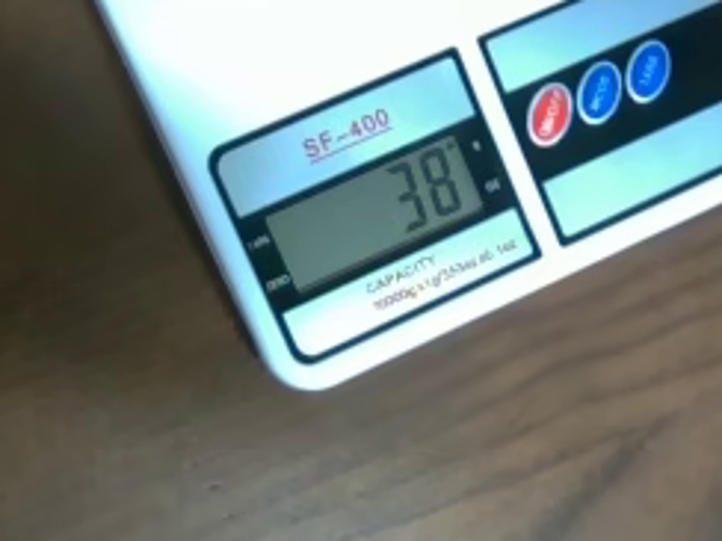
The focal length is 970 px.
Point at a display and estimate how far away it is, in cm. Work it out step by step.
Position in the image: (409, 196)
Edge pixels: (283, 254), (468, 170)
Span in the image = √((468 - 283)² + (254 - 170)²) = 203 px
Actual span ≈ 5.1 cm
Distance = focal length · actual span / span in the image = 970 · 5.1 / 203 = 24.4 cm
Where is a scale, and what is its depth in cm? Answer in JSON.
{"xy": [451, 63], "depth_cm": 23.3}
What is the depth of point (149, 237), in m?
0.24
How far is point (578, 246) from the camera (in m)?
0.24
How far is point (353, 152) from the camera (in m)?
0.23
